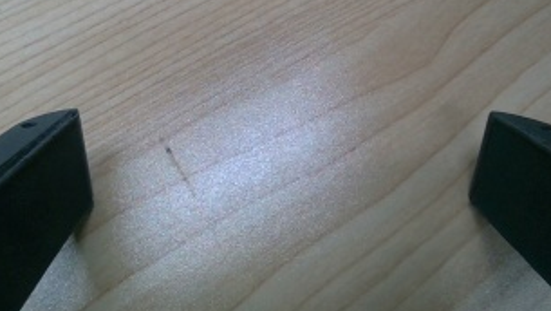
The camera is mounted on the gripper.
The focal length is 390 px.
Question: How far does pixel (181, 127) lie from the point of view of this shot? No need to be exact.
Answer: Somewhere near 4 in.

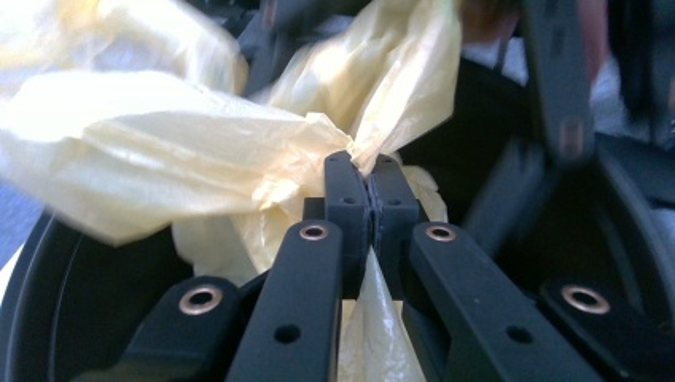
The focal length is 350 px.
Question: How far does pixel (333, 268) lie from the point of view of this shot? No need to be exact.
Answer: Somewhere near 3 in.

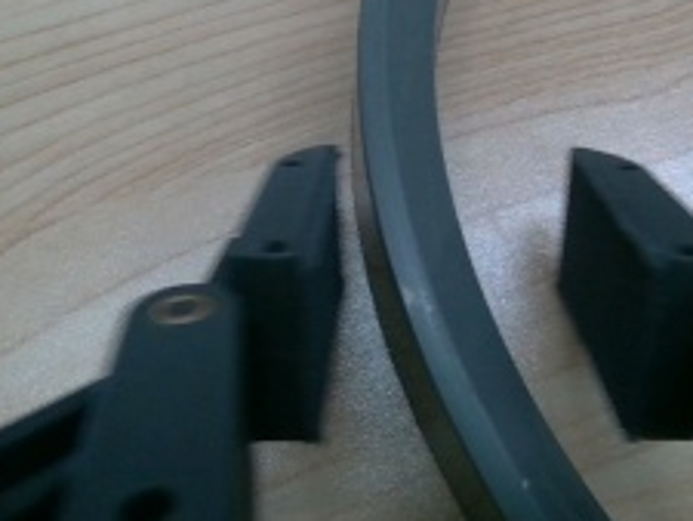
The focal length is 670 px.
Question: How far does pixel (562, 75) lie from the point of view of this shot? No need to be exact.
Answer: Somewhere near 5 in.

